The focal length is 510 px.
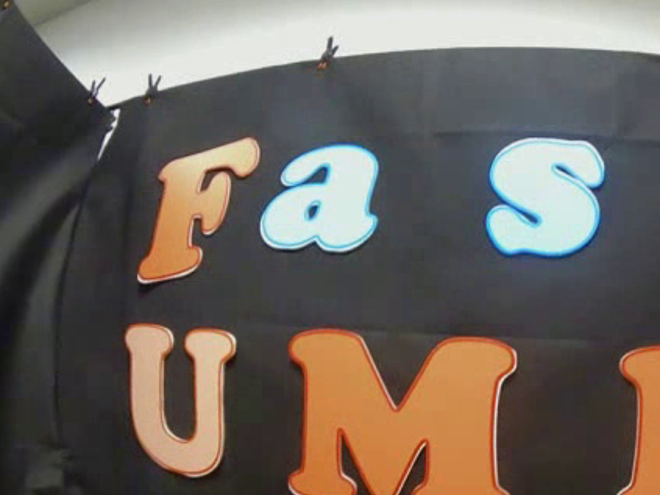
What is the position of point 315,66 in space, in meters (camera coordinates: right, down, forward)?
(-0.075, -0.476, 1.149)

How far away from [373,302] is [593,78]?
638 mm

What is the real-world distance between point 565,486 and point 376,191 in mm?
632

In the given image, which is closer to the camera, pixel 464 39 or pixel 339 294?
pixel 339 294

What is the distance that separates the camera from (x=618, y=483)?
0.555 meters

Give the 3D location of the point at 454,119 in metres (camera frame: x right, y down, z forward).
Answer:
(0.211, -0.275, 0.916)

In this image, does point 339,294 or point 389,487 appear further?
point 339,294

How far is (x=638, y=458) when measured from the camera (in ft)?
1.828

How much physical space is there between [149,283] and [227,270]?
218 millimetres

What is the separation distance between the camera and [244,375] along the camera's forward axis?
0.867 metres

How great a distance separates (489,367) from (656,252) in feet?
1.104

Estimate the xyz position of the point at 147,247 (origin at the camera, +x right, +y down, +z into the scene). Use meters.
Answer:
(-0.416, -0.018, 1.094)

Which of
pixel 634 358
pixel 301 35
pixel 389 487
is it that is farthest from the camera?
pixel 301 35

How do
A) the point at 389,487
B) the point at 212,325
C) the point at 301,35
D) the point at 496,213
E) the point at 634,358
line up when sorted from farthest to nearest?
the point at 301,35 → the point at 212,325 → the point at 496,213 → the point at 389,487 → the point at 634,358

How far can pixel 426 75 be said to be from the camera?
997mm

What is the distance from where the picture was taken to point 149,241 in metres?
1.100

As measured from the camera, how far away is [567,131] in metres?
0.823

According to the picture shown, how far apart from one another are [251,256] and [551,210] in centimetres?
54.0

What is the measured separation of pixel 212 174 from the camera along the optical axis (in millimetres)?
1108

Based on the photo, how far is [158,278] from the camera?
3.436 feet

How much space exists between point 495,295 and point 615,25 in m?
1.155

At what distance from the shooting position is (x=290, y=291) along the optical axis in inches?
35.10
